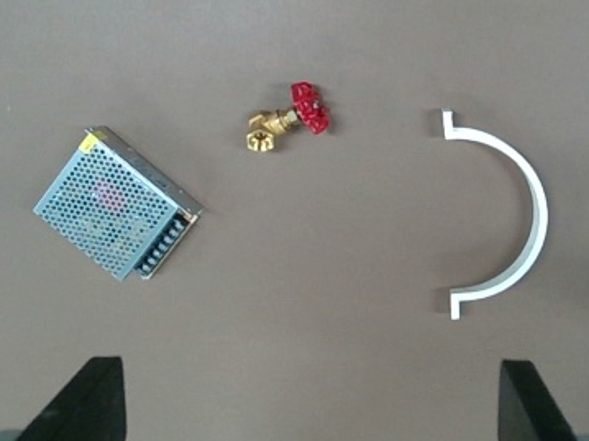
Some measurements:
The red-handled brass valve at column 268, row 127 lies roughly 44 cm from the fingertips.
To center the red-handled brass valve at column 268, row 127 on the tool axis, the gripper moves 7 cm to the left and 5 cm up.
